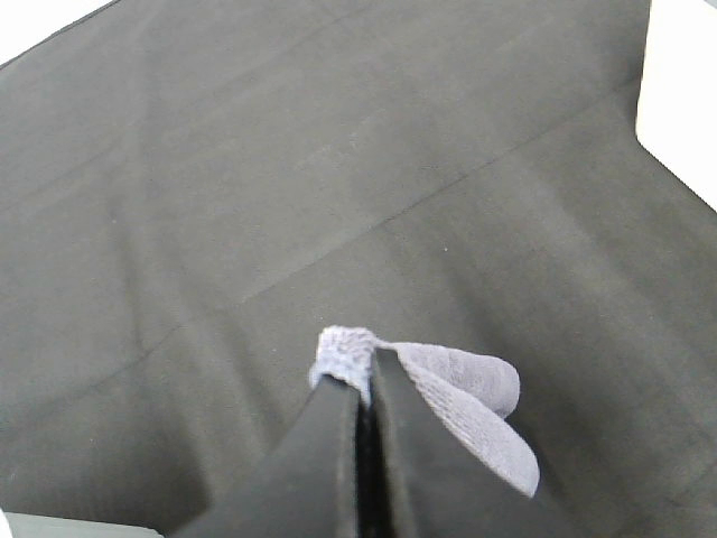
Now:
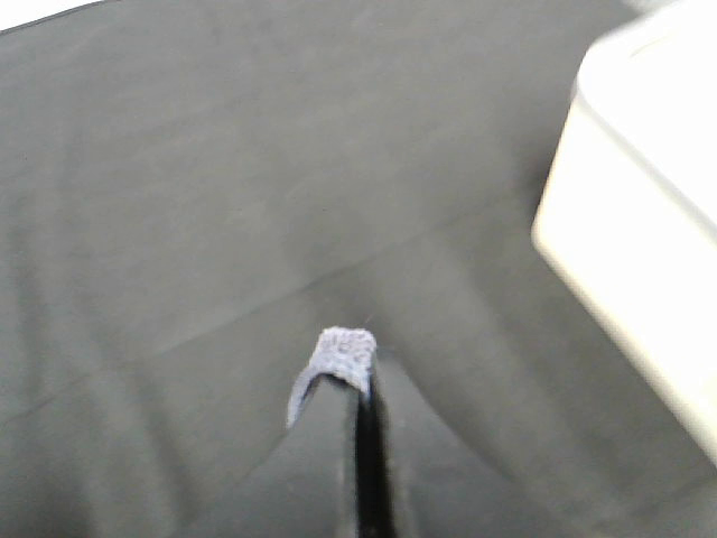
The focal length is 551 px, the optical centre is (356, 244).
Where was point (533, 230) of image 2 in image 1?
[634, 133]
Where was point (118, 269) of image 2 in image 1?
[200, 225]
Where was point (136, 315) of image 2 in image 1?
[220, 267]
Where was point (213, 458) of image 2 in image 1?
[300, 396]
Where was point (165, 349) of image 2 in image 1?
[248, 296]
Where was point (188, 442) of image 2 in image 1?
[276, 382]
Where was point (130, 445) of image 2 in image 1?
[224, 387]
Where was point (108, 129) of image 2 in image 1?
[181, 94]
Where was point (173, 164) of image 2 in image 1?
[242, 118]
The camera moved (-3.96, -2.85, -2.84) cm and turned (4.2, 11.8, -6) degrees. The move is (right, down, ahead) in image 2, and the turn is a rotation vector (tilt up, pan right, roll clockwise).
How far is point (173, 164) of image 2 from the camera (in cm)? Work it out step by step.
Same point in image 1: (242, 118)
Lens distortion: small
Corrected for the turn = (242, 118) rotated by (-4.2, -11.8, 6) degrees = (132, 135)
Disparity in x = 132 − 173 = -41 px
Pixels from centre = 132 − 356 = -224 px
Depth = (focal length × move right − pixels from centre × move ahead) ÷ disparity = (551 × (-3.96) − (-224) × (-2.84)) ÷ (-41) = (-2181.96 − 636.16) ÷ (-41) = -2818.12 ÷ (-41) = 68.7 cm
